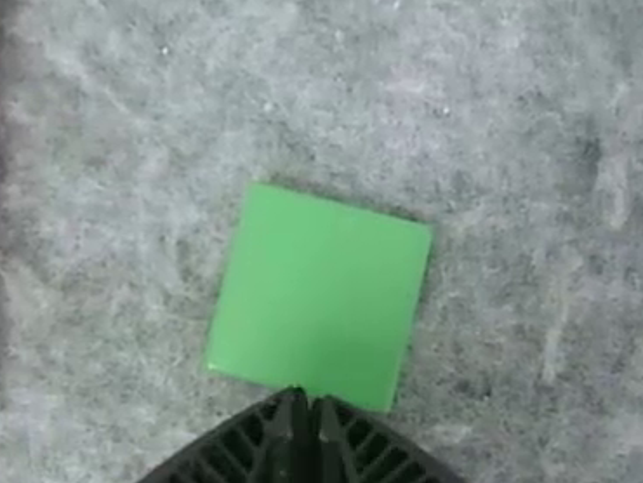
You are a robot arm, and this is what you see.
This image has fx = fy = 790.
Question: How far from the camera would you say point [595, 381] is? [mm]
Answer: 154 millimetres

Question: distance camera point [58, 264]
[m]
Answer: 0.14 metres

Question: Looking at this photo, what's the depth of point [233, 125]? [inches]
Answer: 6 inches

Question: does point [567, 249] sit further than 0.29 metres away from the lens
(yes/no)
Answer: No

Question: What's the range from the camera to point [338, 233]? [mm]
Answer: 147 millimetres

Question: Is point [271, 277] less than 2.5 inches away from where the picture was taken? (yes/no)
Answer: No

